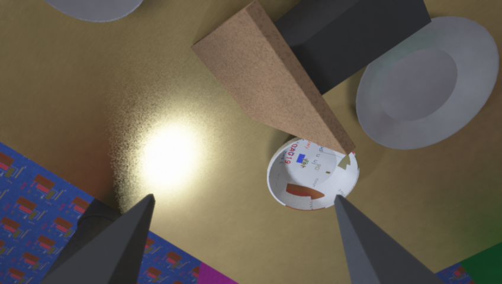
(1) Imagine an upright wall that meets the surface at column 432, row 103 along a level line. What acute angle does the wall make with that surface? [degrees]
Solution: About 90 degrees
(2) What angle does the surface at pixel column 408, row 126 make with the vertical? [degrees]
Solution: About 68 degrees
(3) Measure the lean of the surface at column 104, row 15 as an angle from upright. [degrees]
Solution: About 32 degrees
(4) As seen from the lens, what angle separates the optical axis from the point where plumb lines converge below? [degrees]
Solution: About 30 degrees
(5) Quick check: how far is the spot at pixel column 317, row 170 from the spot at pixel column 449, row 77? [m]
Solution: About 0.242 m
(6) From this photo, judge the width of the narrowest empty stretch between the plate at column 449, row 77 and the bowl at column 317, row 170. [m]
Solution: About 0.033 m
